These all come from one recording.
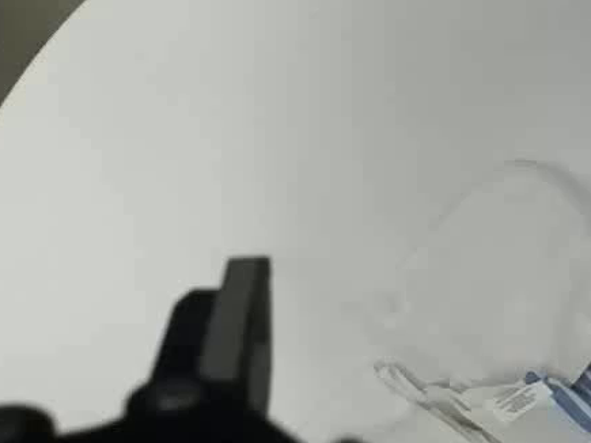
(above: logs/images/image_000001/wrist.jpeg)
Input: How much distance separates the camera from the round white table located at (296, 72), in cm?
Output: approx. 68.5 cm
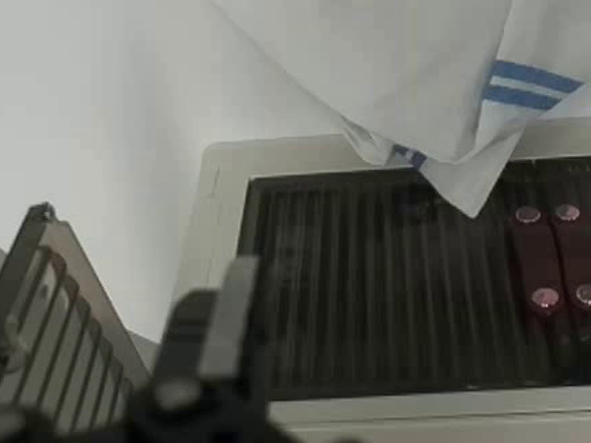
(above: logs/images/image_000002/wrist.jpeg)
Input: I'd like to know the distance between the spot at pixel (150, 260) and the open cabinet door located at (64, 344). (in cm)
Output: approx. 43.7 cm
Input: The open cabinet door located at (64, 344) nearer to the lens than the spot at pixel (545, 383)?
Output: yes
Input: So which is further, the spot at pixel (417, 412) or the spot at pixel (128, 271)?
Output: the spot at pixel (128, 271)
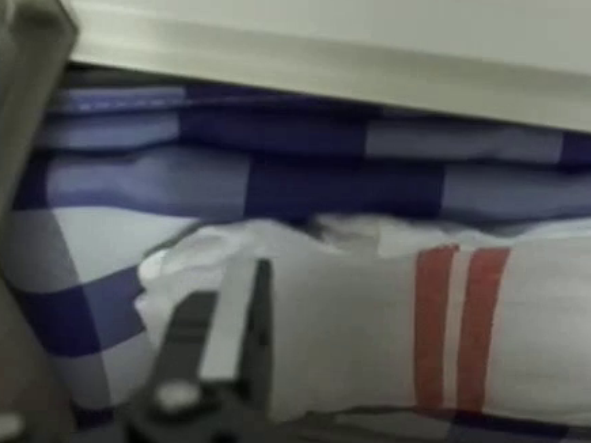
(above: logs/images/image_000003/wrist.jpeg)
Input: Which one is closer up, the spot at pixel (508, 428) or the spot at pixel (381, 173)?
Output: the spot at pixel (381, 173)
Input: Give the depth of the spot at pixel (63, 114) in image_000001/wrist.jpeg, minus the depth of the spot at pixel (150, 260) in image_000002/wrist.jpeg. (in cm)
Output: -11.1 cm
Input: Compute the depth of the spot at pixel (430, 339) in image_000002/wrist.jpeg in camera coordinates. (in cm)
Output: approx. 56.0 cm
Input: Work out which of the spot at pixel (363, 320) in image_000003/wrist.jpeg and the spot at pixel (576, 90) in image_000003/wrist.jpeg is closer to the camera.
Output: the spot at pixel (576, 90) in image_000003/wrist.jpeg
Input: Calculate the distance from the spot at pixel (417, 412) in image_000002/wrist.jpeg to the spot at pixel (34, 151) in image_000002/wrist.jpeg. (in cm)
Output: approx. 38.9 cm
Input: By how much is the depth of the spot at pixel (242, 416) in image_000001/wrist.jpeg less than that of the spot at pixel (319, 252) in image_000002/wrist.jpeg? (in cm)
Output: 52.7 cm
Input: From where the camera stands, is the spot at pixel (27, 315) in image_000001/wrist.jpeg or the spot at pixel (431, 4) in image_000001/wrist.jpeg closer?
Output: the spot at pixel (431, 4) in image_000001/wrist.jpeg
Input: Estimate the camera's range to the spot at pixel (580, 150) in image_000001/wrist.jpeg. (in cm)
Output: approx. 68.0 cm
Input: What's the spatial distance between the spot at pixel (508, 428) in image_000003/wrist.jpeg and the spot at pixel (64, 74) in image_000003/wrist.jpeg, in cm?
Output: approx. 22.2 cm
